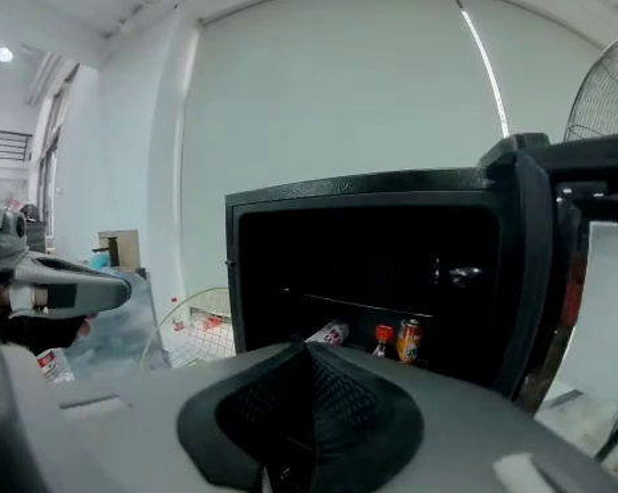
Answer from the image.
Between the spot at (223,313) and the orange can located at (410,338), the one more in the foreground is the orange can located at (410,338).
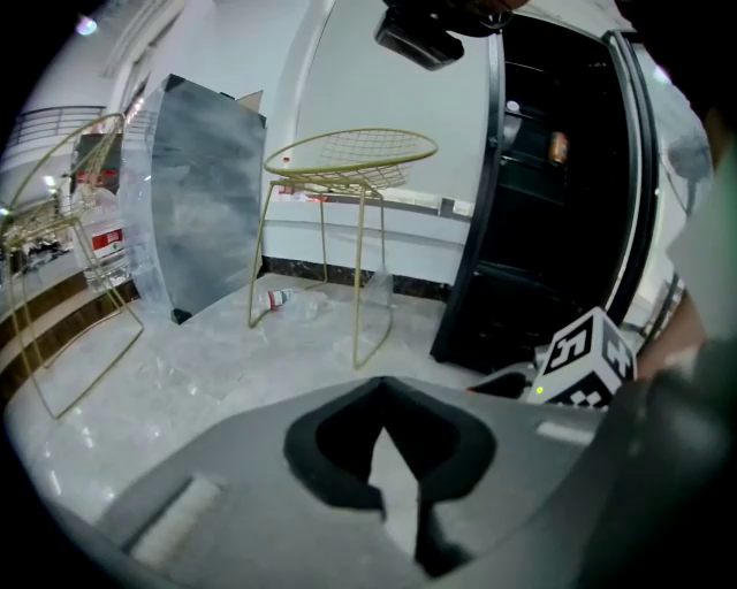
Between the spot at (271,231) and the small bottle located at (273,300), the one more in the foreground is the small bottle located at (273,300).
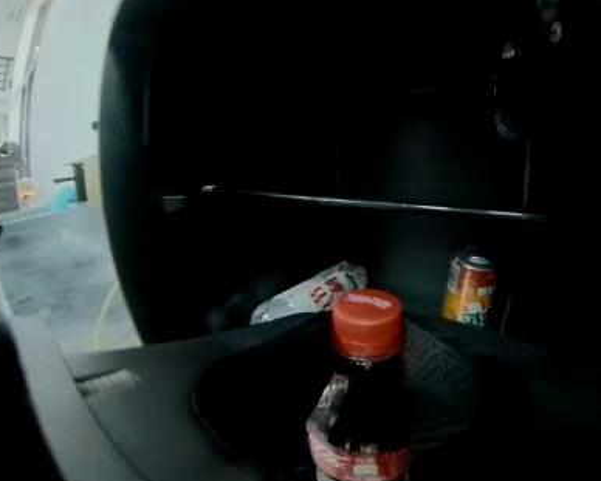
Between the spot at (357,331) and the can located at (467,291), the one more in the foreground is the spot at (357,331).
